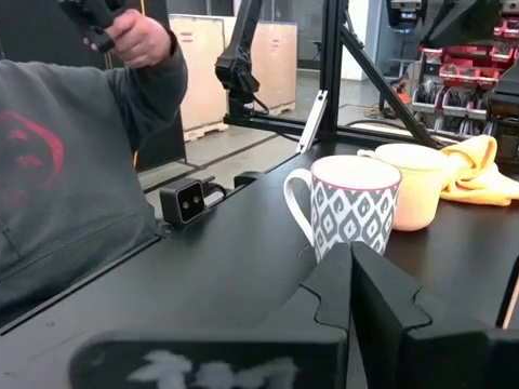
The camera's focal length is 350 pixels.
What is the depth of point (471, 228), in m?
0.45
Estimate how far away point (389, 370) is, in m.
0.07
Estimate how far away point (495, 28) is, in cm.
36.1
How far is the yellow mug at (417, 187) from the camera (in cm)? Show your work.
Physical size: about 10.3 cm
Edges: (397, 144), (433, 219)
Size in pixels = sqrt((433 - 397)^2 + (219 - 144)^2) = 83 px
Distance = focal length * physical size / size in pixels = 350 * 10.3 / 83 = 43.4 cm
